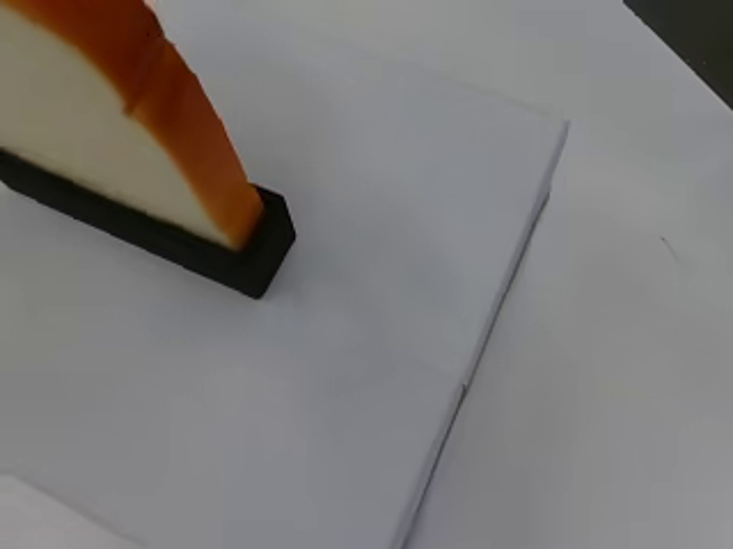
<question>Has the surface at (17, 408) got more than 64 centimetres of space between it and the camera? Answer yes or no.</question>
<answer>no</answer>
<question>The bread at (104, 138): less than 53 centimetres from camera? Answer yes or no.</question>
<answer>yes</answer>
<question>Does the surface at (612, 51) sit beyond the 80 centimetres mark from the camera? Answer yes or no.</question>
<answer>no</answer>
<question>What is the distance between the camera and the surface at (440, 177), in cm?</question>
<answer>28.4</answer>
